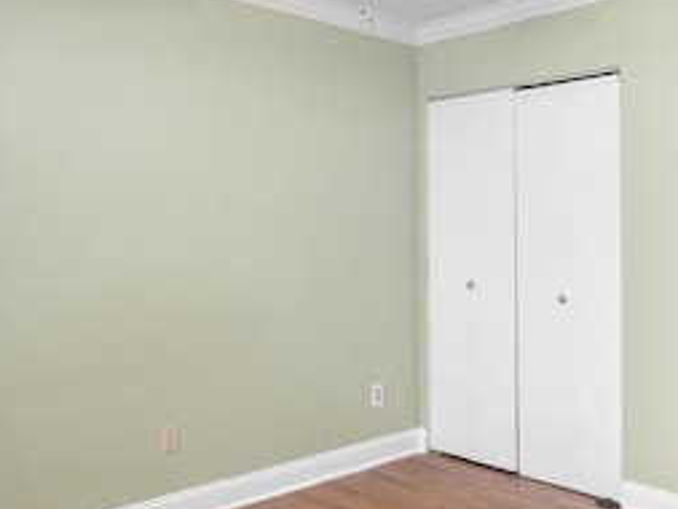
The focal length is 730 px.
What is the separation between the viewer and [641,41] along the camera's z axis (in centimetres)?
311

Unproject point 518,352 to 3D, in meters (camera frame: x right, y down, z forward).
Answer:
(0.94, 0.50, 3.71)

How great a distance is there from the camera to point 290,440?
360cm

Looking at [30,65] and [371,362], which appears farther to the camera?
[371,362]

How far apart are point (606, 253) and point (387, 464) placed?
1647mm

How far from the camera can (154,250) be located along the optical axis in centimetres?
316

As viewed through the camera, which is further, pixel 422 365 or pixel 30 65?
pixel 422 365

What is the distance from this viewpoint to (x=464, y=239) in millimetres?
3941

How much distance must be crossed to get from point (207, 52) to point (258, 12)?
35 centimetres

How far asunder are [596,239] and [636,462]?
1.02m

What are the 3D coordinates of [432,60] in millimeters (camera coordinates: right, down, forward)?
(550, -1111, 4062)

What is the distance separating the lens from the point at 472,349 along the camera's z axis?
392 centimetres

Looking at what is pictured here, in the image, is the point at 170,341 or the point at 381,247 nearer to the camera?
the point at 170,341

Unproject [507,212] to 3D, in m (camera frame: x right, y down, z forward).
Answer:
(0.90, -0.22, 3.73)

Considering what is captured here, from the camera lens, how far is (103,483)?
304 centimetres

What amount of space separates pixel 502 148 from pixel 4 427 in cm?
257

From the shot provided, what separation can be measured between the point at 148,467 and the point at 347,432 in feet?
3.55

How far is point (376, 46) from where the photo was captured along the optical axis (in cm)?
395

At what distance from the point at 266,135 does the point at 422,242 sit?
1169 mm

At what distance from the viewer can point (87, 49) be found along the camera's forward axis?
2.97m

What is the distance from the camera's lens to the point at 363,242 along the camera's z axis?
12.8ft
